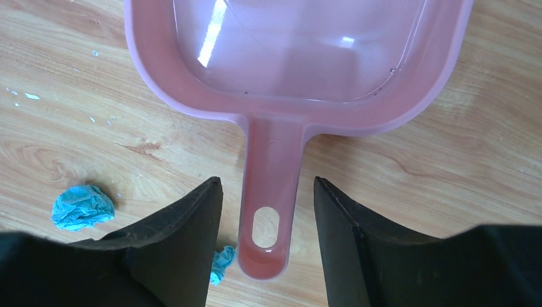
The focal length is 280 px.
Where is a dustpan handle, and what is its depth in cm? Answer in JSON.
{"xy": [275, 135], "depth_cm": 12.3}
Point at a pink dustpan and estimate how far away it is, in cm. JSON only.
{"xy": [298, 68], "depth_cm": 14.4}
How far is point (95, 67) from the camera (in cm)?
15.5
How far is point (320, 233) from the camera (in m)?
0.130
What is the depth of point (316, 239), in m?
0.186
